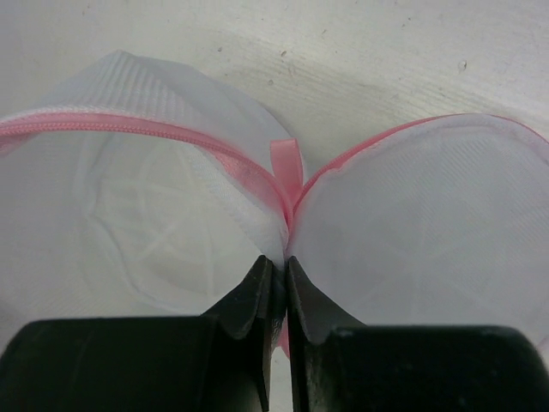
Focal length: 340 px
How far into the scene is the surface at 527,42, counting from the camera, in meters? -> Roughly 0.163 m.
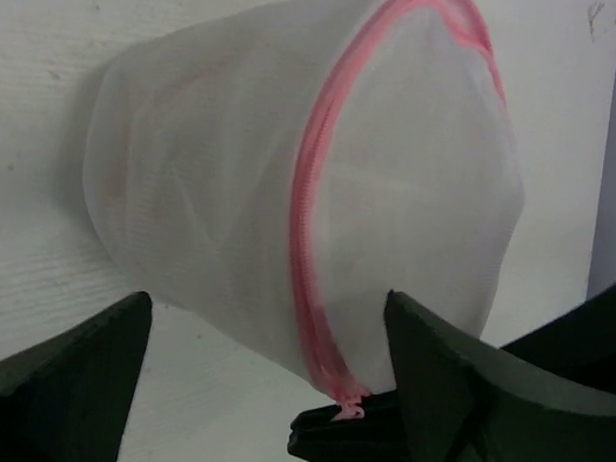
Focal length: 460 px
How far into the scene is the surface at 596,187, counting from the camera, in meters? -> Roughly 0.651 m.
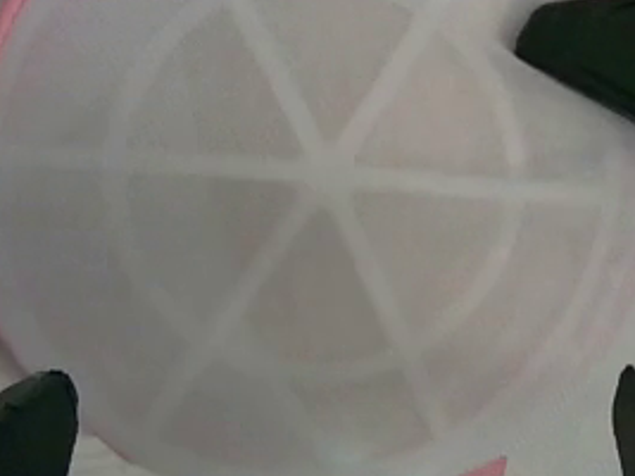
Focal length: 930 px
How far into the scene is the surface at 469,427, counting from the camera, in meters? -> Roughly 0.218 m.
